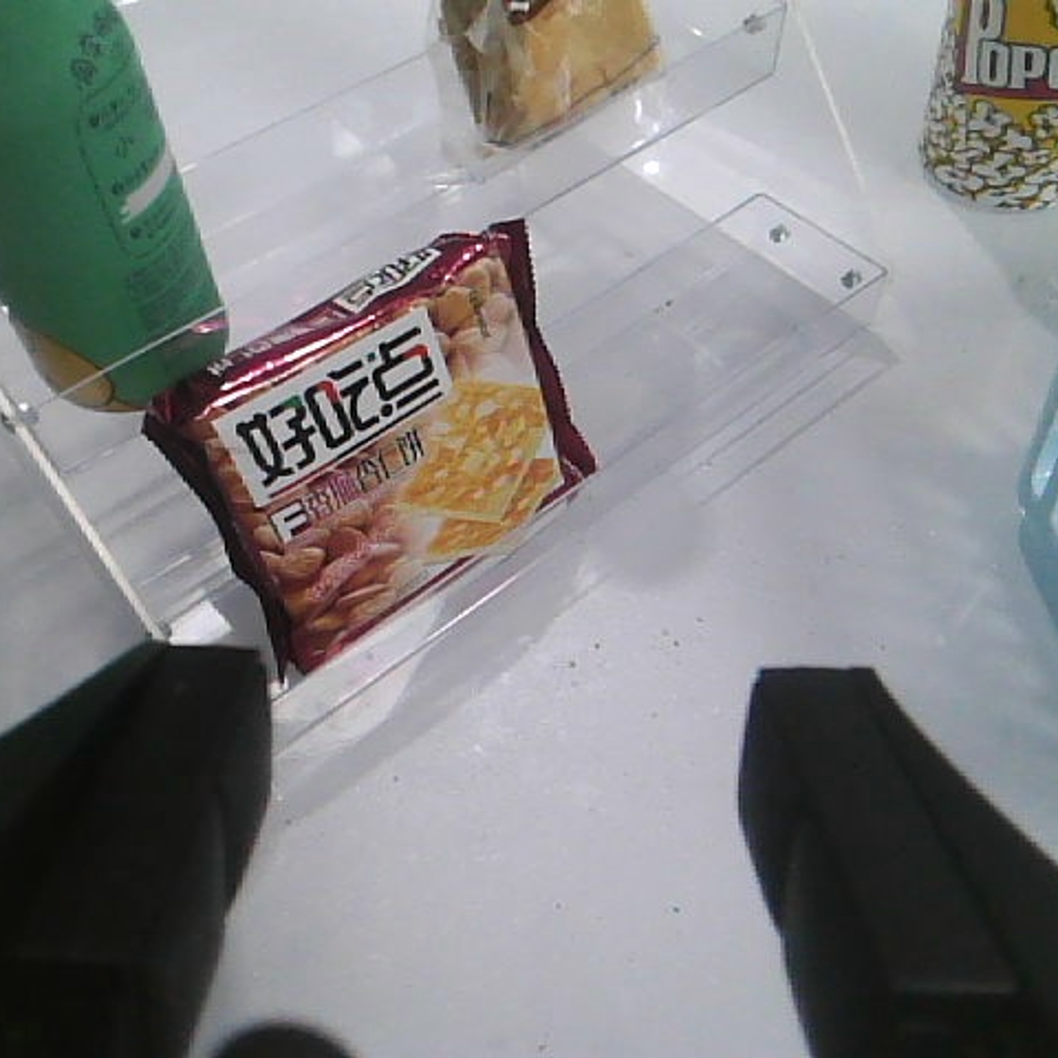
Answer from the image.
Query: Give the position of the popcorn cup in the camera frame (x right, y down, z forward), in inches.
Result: (8.9, -7.5, 19.4)
